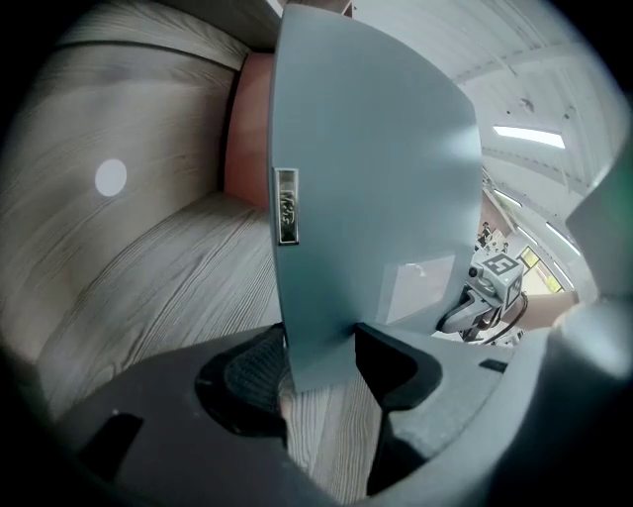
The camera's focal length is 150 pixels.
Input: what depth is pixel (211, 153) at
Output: roughly 250 mm
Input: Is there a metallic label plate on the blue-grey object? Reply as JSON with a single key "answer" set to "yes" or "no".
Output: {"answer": "yes"}
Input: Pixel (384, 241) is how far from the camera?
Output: roughly 79 mm
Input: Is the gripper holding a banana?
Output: No, there's no banana in the gripper.
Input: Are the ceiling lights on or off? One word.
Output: On
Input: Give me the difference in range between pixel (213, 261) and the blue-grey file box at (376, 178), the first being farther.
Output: roughly 134 mm
